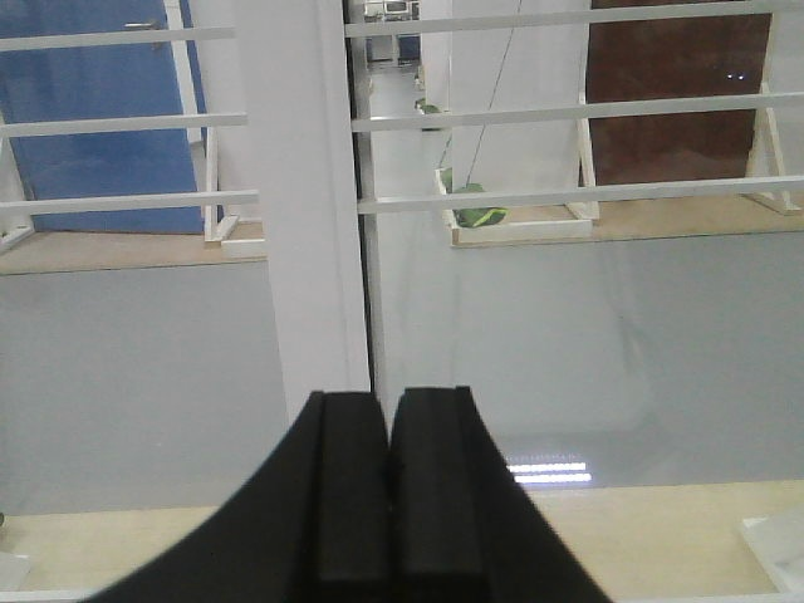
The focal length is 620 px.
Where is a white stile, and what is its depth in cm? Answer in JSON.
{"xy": [308, 214], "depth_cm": 51.1}
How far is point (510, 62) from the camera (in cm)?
46.7
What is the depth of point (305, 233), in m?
0.517
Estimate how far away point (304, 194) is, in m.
0.505
